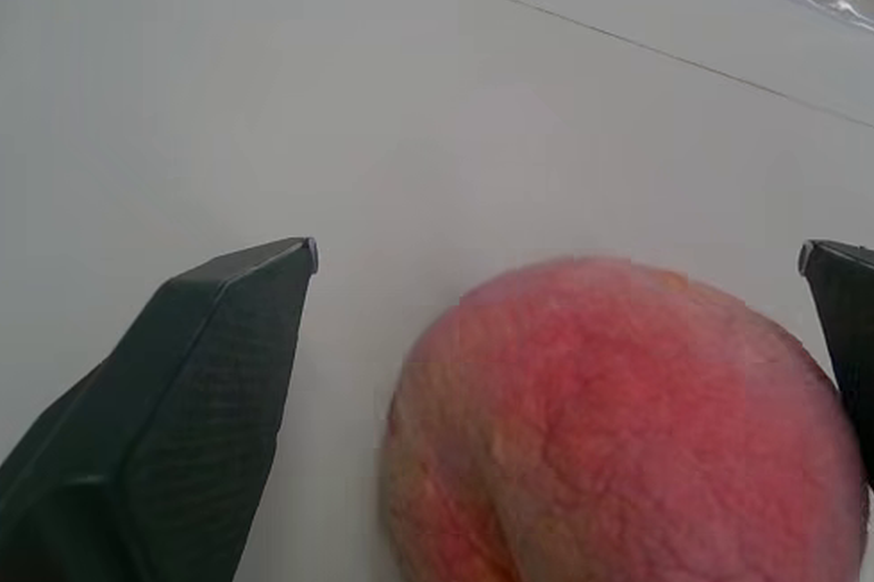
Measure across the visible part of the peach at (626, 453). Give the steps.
Actual span ≈ 5.5 cm
Endpoints: (383, 453), (857, 453)
Span in the image = 857 - 383 = 474 px
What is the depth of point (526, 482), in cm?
6.9
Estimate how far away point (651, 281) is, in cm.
8.9
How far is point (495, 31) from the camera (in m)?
0.167
